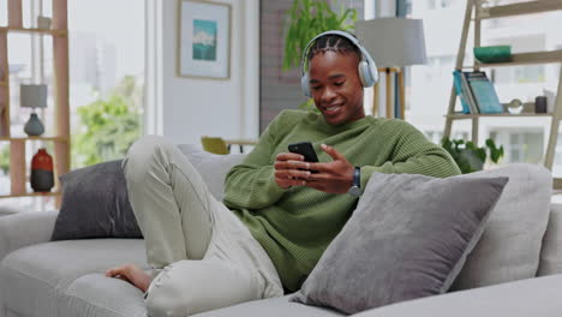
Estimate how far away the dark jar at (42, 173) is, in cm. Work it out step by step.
Opposite edges: (40, 148), (43, 192)
Physical span ≈ 28.5 cm
Apparent span = √((43 - 40)² + (192 - 148)²) = 44 px
Focal length ≈ 770 px
Distance = focal length × physical span / apparent span = 770 × 28.5 / 44 = 498.8 cm
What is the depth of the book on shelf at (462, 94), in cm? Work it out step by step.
Opposite edges: (455, 70), (465, 113)
Physical span ≈ 28.4 cm
Apparent span = √((465 - 455)² + (113 - 70)²) = 44 px
Distance = focal length × physical span / apparent span = 770 × 28.4 / 44 = 497.0 cm
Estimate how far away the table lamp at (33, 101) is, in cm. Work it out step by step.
Opposite edges: (33, 83), (33, 136)
Physical span ≈ 33.9 cm
Apparent span = 136 - 83 = 53 px
Distance = focal length × physical span / apparent span = 770 × 33.9 / 53 = 492.5 cm
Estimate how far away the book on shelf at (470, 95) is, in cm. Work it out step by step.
Opposite edges: (461, 71), (475, 114)
Physical span ≈ 28.3 cm
Apparent span = √((475 - 461)² + (114 - 71)²) = 45 px
Distance = focal length × physical span / apparent span = 770 × 28.3 / 45 = 484.2 cm
